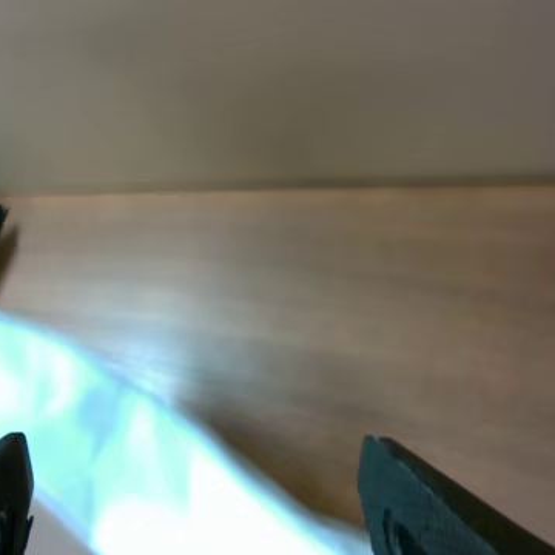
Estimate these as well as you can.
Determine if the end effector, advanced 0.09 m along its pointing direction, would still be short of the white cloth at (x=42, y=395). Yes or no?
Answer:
yes
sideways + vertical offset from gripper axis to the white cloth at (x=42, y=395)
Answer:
0.089 m to the left and 0.099 m down
